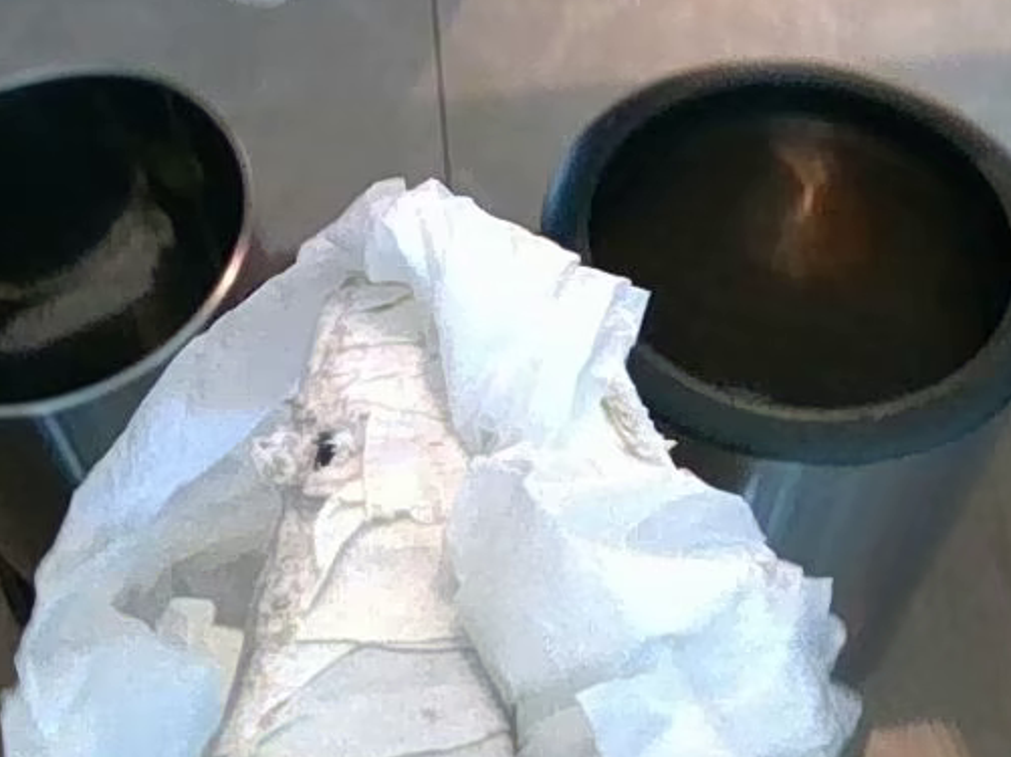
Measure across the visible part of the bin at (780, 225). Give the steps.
Actual size ≈ 21.1 cm
Edge pixels: (667, 78), (974, 476)
Size in the image = √((974 − 667)² + (476 − 78)²) = 503 px
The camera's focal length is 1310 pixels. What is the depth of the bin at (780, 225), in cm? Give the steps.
Depth = focal length × actual size ÷ size in the image = 1310 × 21.1 ÷ 503 = 55.0 cm
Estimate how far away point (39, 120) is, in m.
0.649
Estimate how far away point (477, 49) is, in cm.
102.9
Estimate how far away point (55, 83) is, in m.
0.633
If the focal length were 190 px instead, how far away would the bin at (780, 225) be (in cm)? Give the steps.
Depth = focal length × actual size ÷ size in the image = 190 × 21.1 ÷ 503 = 8.0 cm
